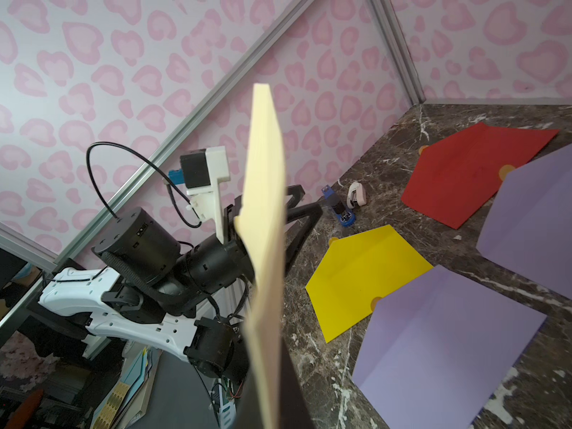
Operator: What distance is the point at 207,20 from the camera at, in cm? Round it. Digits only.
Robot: 53
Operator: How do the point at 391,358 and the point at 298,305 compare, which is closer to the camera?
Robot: point at 391,358
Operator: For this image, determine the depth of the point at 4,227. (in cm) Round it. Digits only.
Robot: 53
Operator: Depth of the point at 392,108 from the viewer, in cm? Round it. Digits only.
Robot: 76
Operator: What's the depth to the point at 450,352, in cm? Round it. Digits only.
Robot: 33
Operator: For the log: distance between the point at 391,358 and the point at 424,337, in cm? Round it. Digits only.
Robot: 6
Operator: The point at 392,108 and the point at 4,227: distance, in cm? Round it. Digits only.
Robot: 108
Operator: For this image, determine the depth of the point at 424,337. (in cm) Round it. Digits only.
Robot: 36
